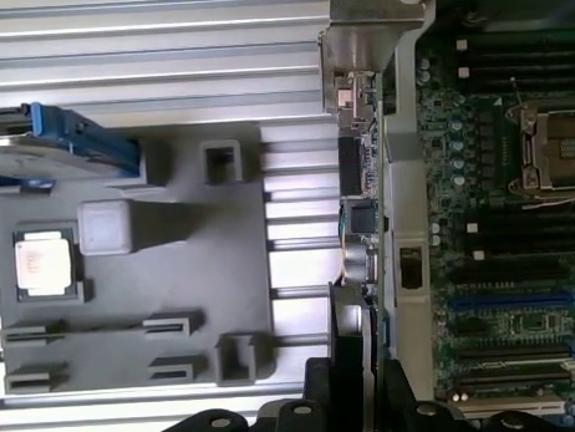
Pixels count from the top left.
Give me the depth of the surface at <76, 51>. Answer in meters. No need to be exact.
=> about 0.41 m
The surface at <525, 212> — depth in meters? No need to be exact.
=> about 0.37 m
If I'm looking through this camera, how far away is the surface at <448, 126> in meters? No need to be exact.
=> about 0.37 m
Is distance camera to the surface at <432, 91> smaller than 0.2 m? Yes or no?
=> no
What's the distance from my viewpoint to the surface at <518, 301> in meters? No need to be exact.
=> about 0.37 m
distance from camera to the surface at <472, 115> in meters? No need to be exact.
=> about 0.37 m
